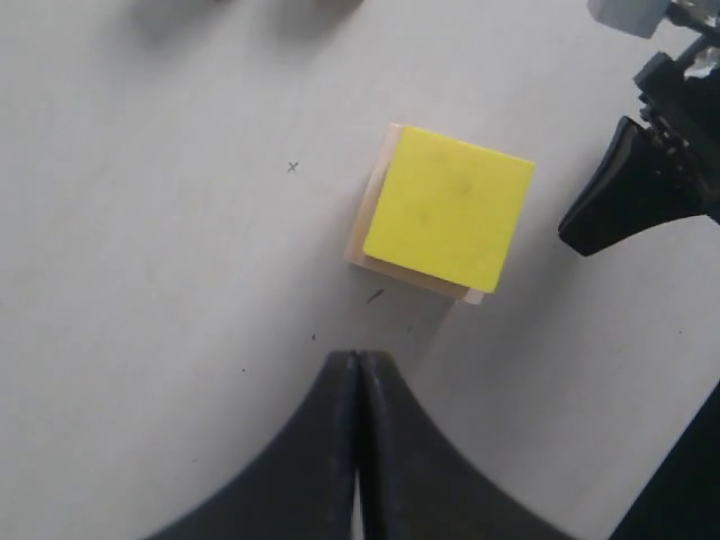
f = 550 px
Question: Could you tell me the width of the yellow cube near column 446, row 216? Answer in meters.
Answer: Approx. 0.059 m.

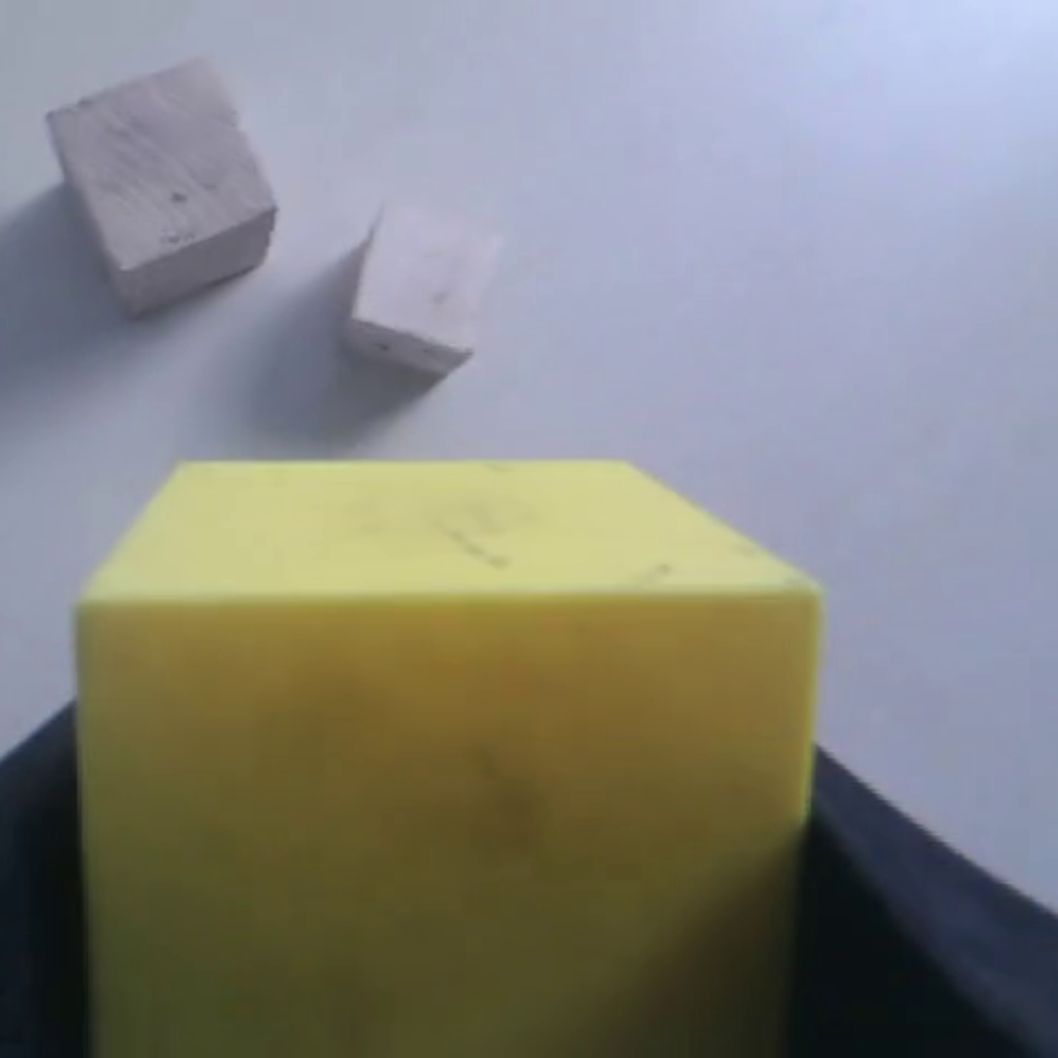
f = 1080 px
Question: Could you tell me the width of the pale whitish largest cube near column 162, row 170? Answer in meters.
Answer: Approx. 0.050 m.

